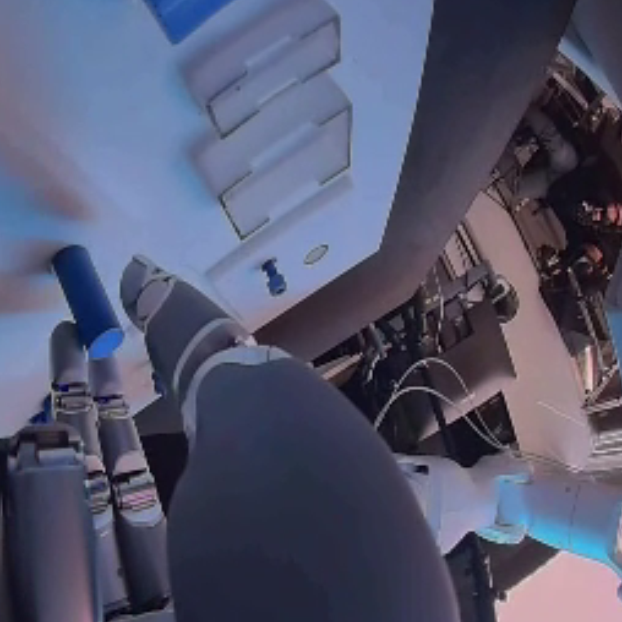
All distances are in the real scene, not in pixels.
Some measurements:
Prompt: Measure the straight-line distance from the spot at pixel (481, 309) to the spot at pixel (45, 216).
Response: Roughly 1.772 m in a straight line.

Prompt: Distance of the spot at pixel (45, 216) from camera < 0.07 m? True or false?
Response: False.

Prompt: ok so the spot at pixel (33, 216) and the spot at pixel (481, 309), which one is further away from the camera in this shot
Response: It would be the spot at pixel (481, 309).

